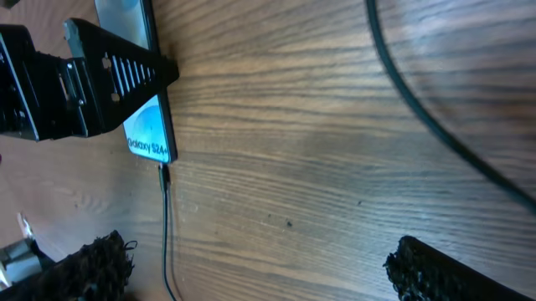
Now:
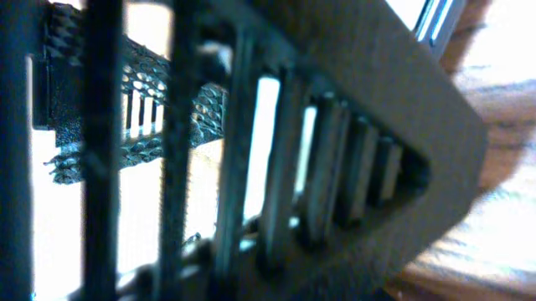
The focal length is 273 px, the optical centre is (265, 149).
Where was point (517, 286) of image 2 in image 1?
[210, 102]
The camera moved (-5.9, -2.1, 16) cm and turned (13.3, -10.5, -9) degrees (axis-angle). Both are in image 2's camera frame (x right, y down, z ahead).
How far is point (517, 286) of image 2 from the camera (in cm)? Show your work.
Match in image 1: (210, 102)
Lens distortion: small
Corrected for the turn = (210, 102) rotated by (-13.3, 10.5, 9) degrees = (264, 162)
Parallax in x = 264 - 517 = -253 px
Pixels from centre = 264 - 265 = -1 px
Depth = (focal length * move right - pixels from centre * move ahead) / parallax = (273 * (-5.9) - (-1) * 16) / (-253) = (-1610.7 - (-16)) / (-253) = -1594.7 / (-253) = 6.3 cm
